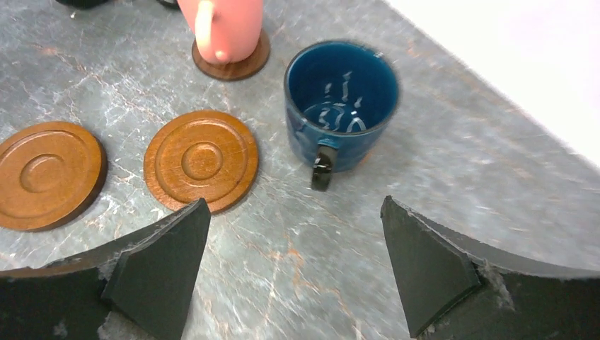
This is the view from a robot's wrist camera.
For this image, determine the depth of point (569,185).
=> about 30.9 centimeters
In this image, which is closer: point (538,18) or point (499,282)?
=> point (499,282)
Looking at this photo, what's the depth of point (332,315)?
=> about 25.9 centimeters
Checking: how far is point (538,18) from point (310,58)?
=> about 22.9 centimeters
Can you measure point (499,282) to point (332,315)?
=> about 22.0 centimeters
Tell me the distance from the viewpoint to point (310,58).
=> about 25.0 centimeters
